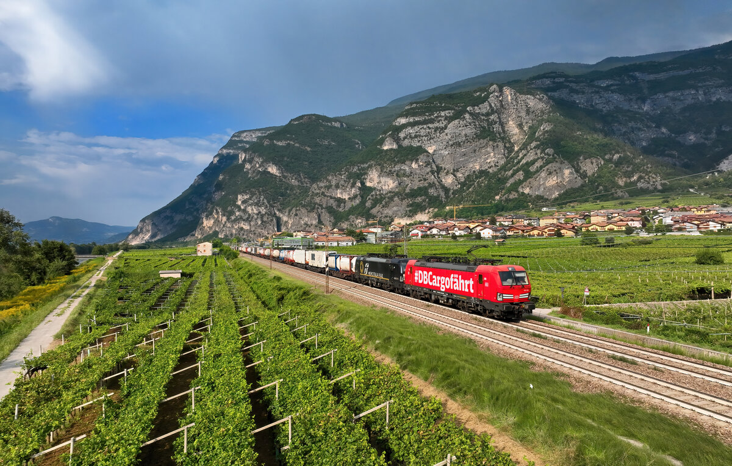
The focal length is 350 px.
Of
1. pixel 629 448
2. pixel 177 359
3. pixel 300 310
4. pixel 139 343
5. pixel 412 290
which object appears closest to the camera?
pixel 629 448

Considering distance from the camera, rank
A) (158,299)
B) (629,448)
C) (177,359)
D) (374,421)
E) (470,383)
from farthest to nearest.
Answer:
(158,299) → (177,359) → (470,383) → (374,421) → (629,448)

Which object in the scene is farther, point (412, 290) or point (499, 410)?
point (412, 290)

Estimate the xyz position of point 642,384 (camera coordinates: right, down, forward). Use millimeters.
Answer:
(11808, 6470, 15055)

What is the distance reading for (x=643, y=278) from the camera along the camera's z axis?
45.5 m

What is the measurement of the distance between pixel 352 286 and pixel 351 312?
1948cm

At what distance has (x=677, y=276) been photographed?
45875 millimetres

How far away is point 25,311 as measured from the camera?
37.4m

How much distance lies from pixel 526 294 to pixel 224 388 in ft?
69.7

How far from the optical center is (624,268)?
56.0 meters

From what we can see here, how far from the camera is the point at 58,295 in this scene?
158ft

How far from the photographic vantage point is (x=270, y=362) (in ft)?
61.9

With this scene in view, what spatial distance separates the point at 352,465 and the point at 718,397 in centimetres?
1440

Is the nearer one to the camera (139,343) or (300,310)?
(139,343)

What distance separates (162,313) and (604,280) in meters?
53.6

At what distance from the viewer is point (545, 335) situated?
22.8 meters

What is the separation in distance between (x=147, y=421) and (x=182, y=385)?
26.0ft

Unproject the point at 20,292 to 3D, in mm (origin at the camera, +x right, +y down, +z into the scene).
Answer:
(-50030, 8611, 51062)

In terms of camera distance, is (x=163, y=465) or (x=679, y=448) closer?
(x=679, y=448)

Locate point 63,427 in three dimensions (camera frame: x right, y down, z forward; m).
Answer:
(-13.40, 8.59, 15.60)

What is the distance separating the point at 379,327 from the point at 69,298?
4757cm

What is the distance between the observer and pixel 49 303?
4294cm

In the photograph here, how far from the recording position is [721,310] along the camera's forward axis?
28469mm
